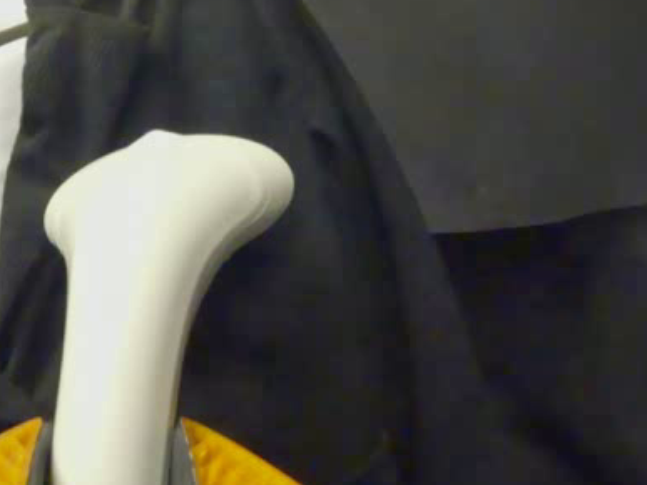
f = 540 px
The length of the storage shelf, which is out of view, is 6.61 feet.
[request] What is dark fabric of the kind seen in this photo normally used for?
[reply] Such fabric is normally used for making clothing or coverings.
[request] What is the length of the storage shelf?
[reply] 6.61 feet.
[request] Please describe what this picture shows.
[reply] The picture shows a smooth white object with a wide, rounded end in front of dark fabric, with a dark grey surface at the upper right and orange parts at the bottom edge.
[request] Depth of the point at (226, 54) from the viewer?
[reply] 10.1 inches
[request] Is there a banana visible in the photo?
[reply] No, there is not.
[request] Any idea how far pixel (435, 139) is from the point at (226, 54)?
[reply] 10.0 inches
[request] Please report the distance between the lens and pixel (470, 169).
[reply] 17.5 inches
